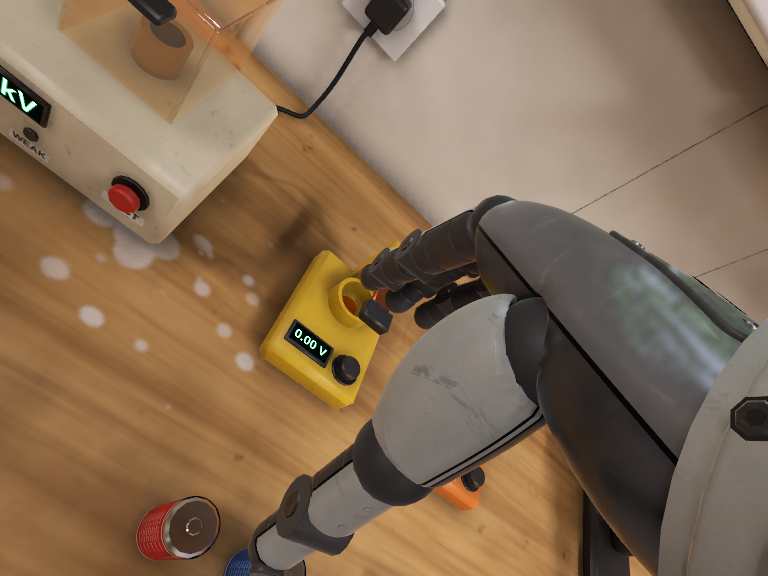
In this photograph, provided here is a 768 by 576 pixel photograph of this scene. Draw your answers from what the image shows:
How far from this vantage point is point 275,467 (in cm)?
39.2

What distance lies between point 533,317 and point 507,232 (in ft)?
0.085

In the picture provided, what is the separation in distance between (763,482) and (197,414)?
385 mm

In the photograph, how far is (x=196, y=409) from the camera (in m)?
0.370

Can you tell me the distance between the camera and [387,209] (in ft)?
2.099

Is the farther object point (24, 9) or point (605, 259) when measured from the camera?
point (24, 9)

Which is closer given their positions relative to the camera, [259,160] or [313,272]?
[313,272]

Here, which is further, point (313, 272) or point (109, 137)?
point (313, 272)

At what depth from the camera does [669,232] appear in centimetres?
60.2

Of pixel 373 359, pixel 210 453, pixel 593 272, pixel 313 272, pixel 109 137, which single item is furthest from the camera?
pixel 373 359

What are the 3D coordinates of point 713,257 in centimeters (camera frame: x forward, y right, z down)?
(60.8, 42.9, -4.0)

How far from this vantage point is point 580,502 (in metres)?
0.655

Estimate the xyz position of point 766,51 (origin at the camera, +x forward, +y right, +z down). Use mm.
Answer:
(370, 303, -188)

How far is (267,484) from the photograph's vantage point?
38.2 cm

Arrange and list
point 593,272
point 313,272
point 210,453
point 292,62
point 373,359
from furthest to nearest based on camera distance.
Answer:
point 292,62 > point 373,359 > point 313,272 > point 210,453 > point 593,272

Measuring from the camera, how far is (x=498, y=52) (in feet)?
1.691

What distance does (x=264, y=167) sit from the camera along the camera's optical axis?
0.523 m

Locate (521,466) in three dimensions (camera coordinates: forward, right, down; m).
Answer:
(0.603, 0.178, 0.231)

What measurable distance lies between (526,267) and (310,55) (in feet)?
1.907

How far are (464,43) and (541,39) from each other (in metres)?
0.082

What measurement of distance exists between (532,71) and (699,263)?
34.3 cm

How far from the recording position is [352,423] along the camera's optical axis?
18.12 inches

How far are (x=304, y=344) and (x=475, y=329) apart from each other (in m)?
0.356
